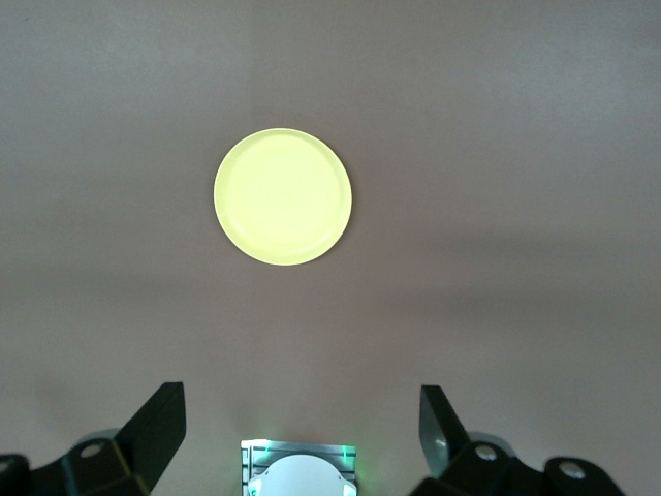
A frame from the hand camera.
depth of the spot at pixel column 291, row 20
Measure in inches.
Looks like 19.2 in.
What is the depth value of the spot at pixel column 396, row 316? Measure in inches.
Roughly 23.7 in.
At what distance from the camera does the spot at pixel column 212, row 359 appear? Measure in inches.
Estimated at 24.8 in.
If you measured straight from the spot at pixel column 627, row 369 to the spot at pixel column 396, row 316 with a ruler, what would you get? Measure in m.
It comes to 0.379 m.
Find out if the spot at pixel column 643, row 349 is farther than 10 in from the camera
yes
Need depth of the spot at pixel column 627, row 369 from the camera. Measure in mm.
It's roughly 622 mm from the lens.
